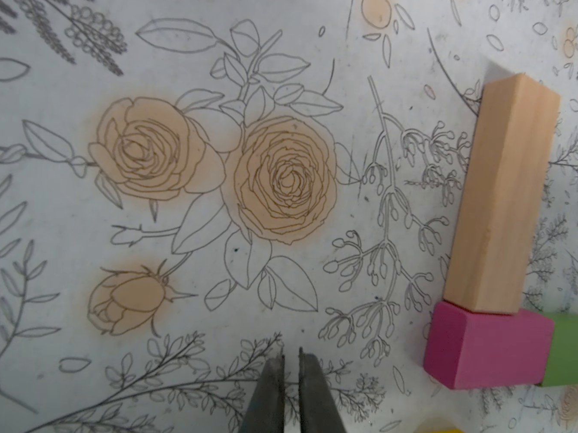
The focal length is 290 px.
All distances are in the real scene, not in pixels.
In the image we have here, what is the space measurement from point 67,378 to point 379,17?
0.140 metres

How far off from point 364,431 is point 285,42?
0.137 m

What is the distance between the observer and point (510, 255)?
11.9cm

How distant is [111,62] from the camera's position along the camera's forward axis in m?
0.072

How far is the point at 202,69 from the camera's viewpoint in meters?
0.080

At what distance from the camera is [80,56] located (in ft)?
0.228

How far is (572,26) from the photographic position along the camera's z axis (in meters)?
0.140

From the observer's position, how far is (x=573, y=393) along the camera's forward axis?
179 millimetres

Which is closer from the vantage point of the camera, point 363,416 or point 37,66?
point 37,66

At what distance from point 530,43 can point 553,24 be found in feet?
0.062

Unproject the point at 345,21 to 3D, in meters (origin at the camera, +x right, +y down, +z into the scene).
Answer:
(0.019, -0.061, 0.095)

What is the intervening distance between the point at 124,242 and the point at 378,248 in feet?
0.279

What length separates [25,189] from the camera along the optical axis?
2.71 inches

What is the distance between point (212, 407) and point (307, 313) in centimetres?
4.0

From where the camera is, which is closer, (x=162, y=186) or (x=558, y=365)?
(x=162, y=186)

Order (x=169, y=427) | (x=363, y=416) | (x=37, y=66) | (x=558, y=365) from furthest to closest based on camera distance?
(x=558, y=365)
(x=363, y=416)
(x=169, y=427)
(x=37, y=66)

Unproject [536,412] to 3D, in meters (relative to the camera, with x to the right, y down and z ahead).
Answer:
(0.136, 0.100, 0.165)

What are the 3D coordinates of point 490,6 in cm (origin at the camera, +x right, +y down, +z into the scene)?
(8.4, -8.2, 11.9)

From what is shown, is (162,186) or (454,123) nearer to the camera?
(162,186)

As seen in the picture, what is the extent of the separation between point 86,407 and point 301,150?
0.092 metres

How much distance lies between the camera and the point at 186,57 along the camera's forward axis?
7.8 centimetres

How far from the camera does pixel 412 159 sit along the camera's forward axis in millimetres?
112

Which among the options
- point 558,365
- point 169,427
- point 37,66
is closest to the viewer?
point 37,66
